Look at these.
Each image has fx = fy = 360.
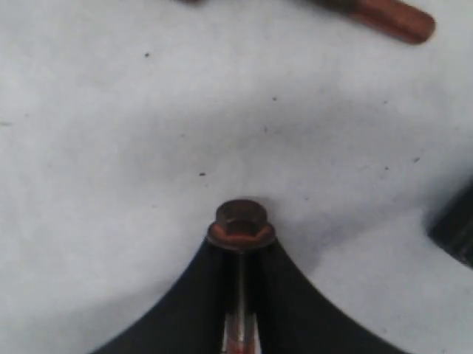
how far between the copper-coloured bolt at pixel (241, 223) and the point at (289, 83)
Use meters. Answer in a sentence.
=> The Euclidean distance from the copper-coloured bolt at pixel (241, 223) to the point at (289, 83) measures 0.043 meters.
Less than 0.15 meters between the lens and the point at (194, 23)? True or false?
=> true
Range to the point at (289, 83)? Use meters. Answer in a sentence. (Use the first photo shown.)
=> Seen from the camera, the point at (289, 83) lies at a depth of 0.105 meters.
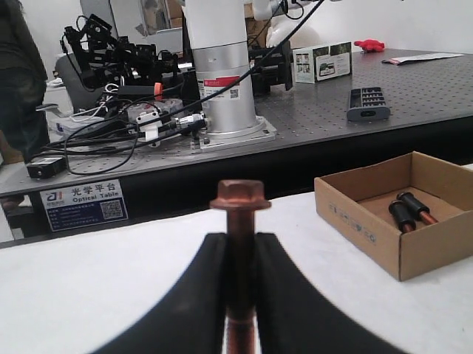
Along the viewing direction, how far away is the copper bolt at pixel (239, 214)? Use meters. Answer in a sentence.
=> Seen from the camera, the copper bolt at pixel (239, 214) lies at a depth of 0.110 meters.
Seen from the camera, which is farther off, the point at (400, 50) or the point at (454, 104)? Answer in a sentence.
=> In this photo, of the point at (400, 50) and the point at (454, 104), the more distant one is the point at (400, 50).
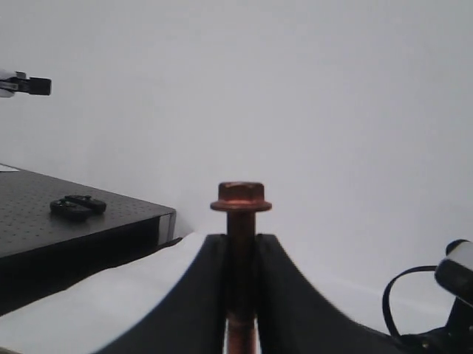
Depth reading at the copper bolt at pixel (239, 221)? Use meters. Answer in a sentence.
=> The copper bolt at pixel (239, 221) appears at a camera distance of 0.111 meters.
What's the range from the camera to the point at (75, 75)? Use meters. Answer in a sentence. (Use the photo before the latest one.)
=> Looking through the camera, the point at (75, 75) is about 1.061 meters away.
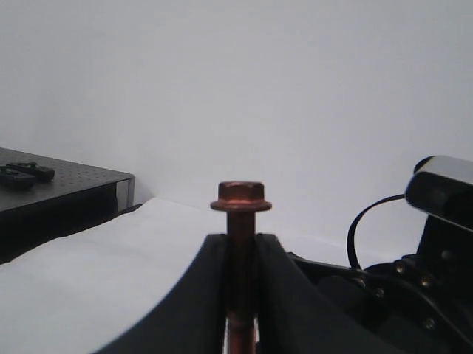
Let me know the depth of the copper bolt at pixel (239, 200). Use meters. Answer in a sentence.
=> The depth of the copper bolt at pixel (239, 200) is 0.112 meters.
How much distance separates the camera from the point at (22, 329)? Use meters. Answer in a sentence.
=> The point at (22, 329) appears at a camera distance of 0.373 meters.
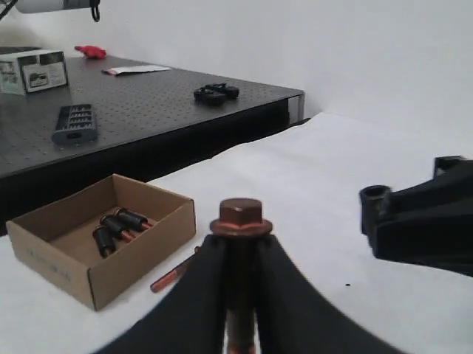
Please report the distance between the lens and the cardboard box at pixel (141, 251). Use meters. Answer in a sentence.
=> From the lens, the cardboard box at pixel (141, 251) is about 0.376 meters away.
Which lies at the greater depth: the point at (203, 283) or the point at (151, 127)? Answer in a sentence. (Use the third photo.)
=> Of the point at (203, 283) and the point at (151, 127), the more remote from the camera is the point at (151, 127).
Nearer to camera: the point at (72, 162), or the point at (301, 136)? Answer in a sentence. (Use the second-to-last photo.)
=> Out of the point at (72, 162) and the point at (301, 136), closest to the camera is the point at (301, 136).
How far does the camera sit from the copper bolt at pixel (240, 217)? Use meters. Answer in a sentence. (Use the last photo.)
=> The depth of the copper bolt at pixel (240, 217) is 0.112 meters.
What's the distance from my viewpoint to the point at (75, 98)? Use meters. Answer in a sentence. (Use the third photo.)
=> The point at (75, 98) sits 1.050 meters from the camera.
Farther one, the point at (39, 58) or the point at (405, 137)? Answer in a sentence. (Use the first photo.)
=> Of the point at (39, 58) and the point at (405, 137), the camera is farther from the point at (405, 137).
